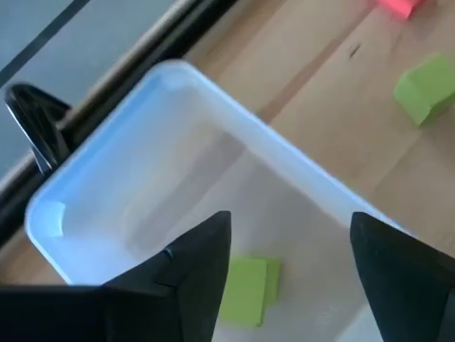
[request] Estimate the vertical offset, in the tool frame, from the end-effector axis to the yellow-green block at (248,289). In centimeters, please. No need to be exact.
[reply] 5 cm down
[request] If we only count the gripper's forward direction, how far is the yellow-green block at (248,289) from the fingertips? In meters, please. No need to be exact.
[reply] about 0.02 m
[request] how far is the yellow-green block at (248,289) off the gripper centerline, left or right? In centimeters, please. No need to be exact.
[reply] 2 cm to the left
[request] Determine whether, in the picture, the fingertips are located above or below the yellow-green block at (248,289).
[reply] above
